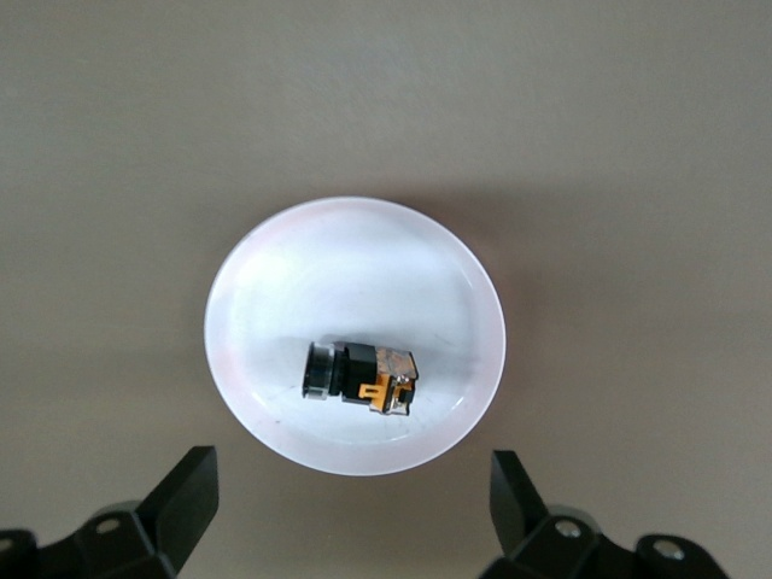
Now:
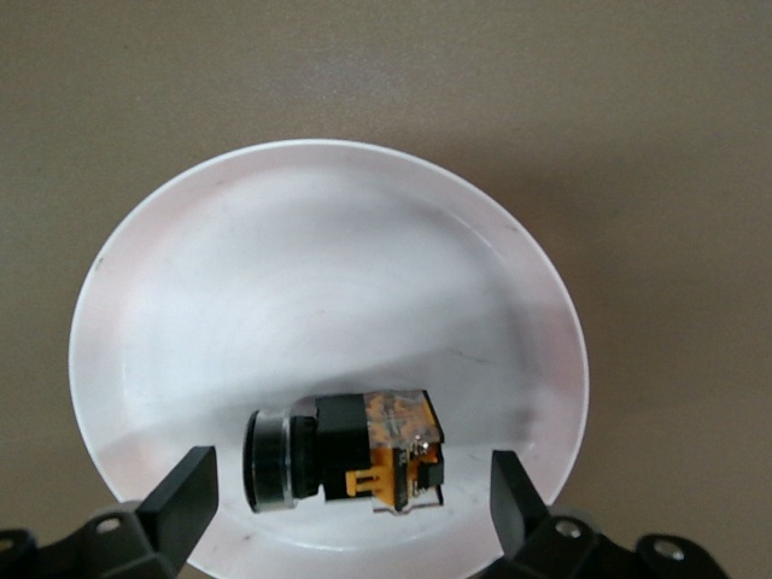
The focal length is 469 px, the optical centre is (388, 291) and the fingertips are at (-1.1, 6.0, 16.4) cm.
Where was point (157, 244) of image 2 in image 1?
[278, 234]
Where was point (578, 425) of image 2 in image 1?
[492, 389]
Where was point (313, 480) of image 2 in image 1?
[341, 385]
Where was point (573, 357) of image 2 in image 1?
[497, 350]
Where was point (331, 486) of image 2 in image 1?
[350, 390]
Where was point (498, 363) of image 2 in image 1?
[455, 345]
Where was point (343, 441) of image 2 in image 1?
[362, 366]
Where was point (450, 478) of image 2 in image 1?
[415, 401]
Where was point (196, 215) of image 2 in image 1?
[304, 222]
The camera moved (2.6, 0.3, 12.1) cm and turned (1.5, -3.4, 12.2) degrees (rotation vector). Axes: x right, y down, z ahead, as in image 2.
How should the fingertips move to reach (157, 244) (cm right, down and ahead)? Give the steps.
Match in image 1: (278, 234)
Lens distortion: small
Without the rotation = (278, 234) rotated by (-1.5, 3.4, -12.2) degrees = (299, 268)
Disparity in x = 299 - 157 = 142 px
Pixels from centre = 299 - 388 = -89 px
Depth = (focal length × move right - pixels from centre × move ahead) / disparity = (469 × 2.6 - (-89) × 12.1) / 142 = (1219.4 - (-1076.9)) / 142 = 2296.3 / 142 = 16.2 cm
Right of the camera = (x - centre x) × depth / focal length = (157 - 388) × 16.2 / 469 = -8.0 cm
Down from the camera = (y - centre y) × depth / focal length = (244 - 291) × 16.2 / 469 = -1.6 cm
Offset = (right, down, depth) - fingertips = (-8.0, -1.6, 16.2) - (-1.1, 6.0, 16.4) = (-6.9, -7.6, -0.2) cm
Between the fingers? no
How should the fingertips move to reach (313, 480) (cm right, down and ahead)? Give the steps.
Match in image 1: (341, 385)
Lens distortion: small
Without the rotation = (341, 385) rotated by (-1.5, 3.4, -12.2) degrees = (391, 402)
Disparity in x = 391 - 313 = 78 px
Pixels from centre = 391 - 388 = 3 px
Depth = (focal length × move right - pixels from centre × move ahead) / disparity = (469 × 2.6 - 3 × 12.1) / 78 = (1219.4 - 36.3) / 78 = 1183.1 / 78 = 15.2 cm
Right of the camera = (x - centre x) × depth / focal length = (313 - 388) × 15.2 / 469 = -2.4 cm
Down from the camera = (y - centre y) × depth / focal length = (480 - 291) × 15.2 / 469 = 6.1 cm
Offset = (right, down, depth) - fingertips = (-2.4, 6.1, 15.2) - (-1.1, 6.0, 16.4) = (-1.3, 0.1, -1.2) cm
Between the fingers? yes
